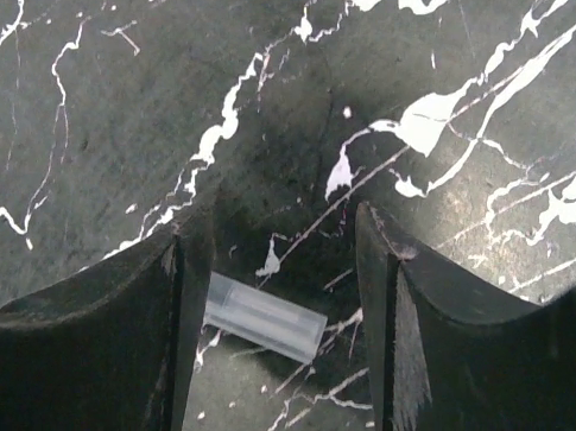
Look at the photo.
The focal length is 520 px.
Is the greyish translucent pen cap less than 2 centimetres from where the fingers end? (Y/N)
N
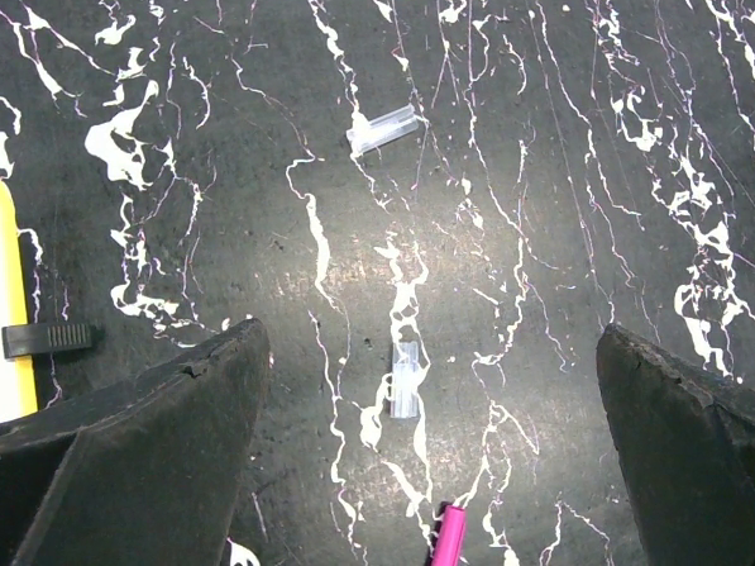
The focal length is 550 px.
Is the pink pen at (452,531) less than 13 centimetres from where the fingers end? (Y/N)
N
